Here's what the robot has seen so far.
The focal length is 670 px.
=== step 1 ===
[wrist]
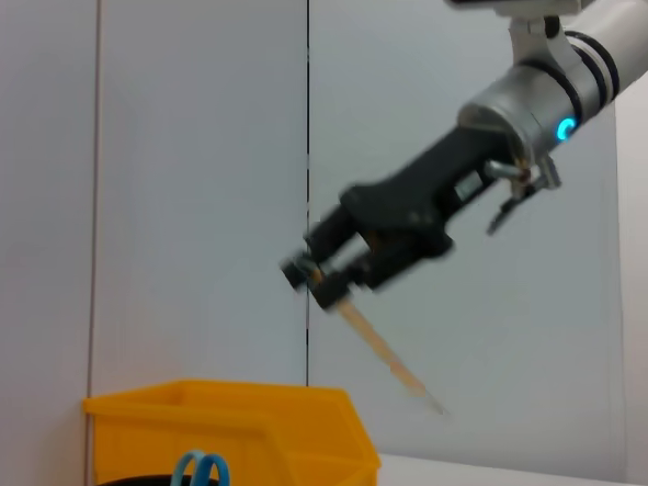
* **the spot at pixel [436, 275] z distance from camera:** 34.2 inches
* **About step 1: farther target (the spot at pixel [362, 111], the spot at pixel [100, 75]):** the spot at pixel [362, 111]
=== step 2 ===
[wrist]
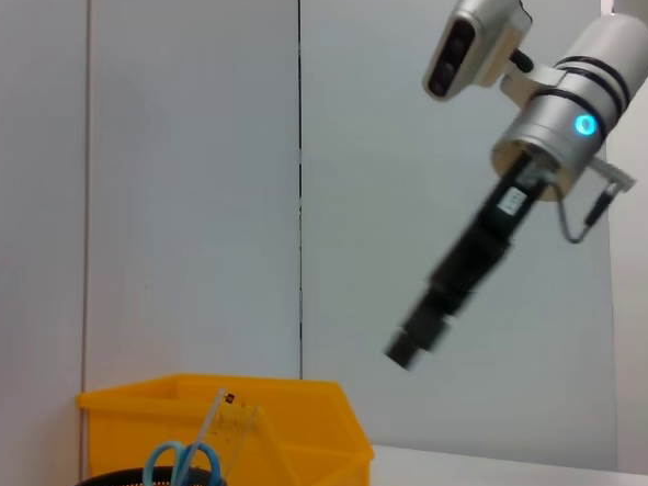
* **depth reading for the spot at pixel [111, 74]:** 24.2 inches
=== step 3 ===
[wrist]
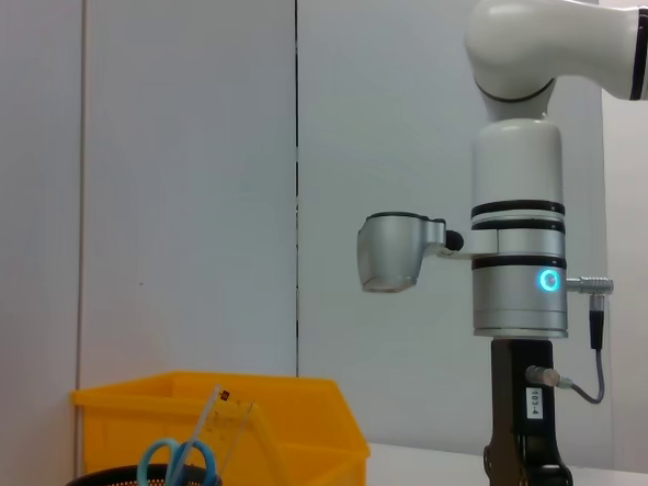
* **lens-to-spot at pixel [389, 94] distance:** 35.3 inches
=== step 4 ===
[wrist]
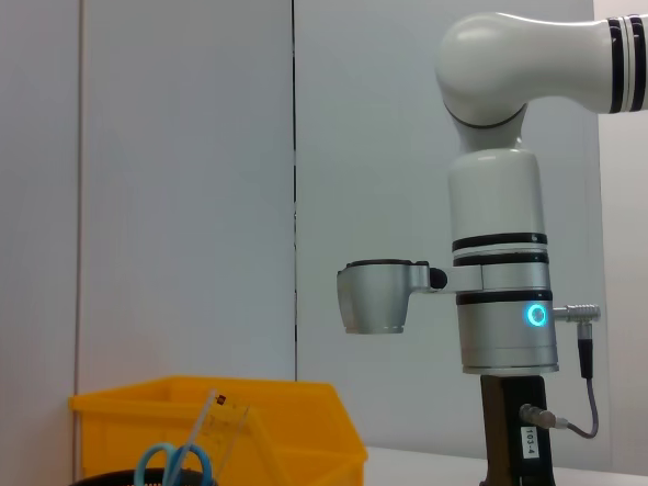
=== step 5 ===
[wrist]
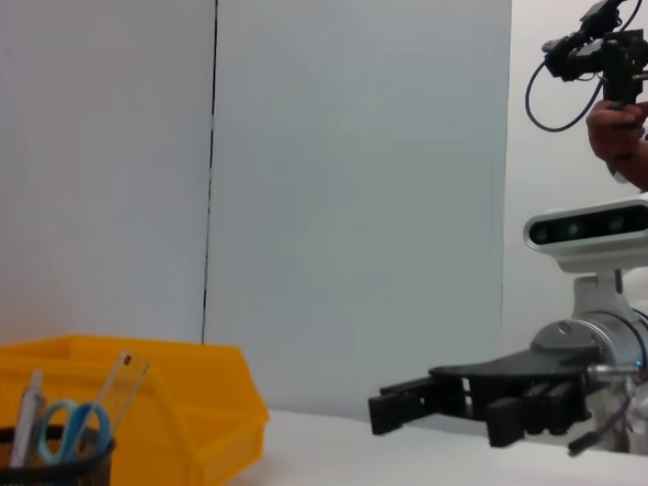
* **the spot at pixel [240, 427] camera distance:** 22.1 inches
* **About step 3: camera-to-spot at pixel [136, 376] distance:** 25.2 inches
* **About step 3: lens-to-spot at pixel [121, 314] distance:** 24.5 inches
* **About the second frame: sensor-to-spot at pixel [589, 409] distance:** 31.4 inches
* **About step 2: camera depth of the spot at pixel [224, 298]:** 30.4 inches
